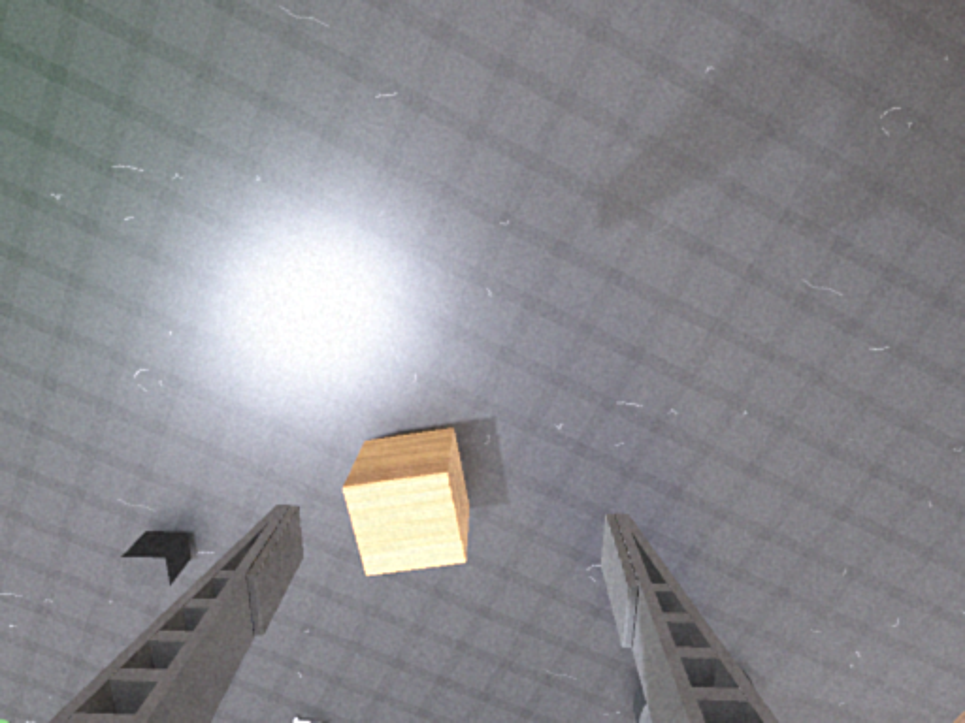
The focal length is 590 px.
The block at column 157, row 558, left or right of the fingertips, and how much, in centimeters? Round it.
20 cm to the left.
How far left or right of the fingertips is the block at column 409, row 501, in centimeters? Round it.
4 cm to the left.
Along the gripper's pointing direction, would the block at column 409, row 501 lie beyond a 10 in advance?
No.
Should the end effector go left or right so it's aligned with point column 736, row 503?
Right.
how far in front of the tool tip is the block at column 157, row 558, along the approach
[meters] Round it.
Approx. 0.18 m.
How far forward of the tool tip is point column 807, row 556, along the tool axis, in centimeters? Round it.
Approx. 22 cm.
